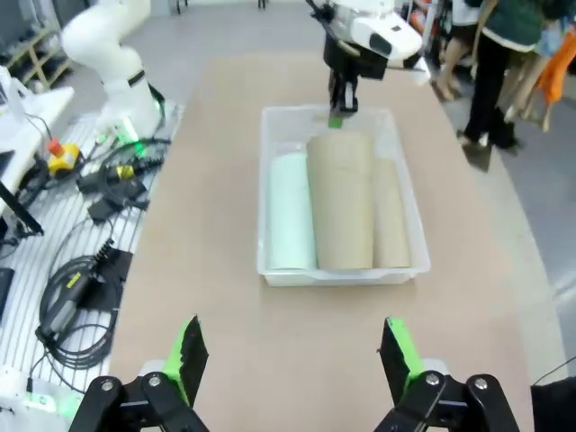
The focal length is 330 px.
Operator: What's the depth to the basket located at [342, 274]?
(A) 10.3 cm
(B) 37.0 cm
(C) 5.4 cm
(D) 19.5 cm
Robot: B
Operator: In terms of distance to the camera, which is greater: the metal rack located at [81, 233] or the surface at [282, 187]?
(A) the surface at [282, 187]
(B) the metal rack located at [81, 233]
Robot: B
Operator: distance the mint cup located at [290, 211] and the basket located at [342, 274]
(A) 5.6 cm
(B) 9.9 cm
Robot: B
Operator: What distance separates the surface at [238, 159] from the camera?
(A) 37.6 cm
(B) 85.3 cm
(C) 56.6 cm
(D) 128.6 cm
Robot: C
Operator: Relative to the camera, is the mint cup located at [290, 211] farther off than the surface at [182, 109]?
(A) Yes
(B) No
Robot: B
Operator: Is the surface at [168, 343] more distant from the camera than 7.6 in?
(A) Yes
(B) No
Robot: A
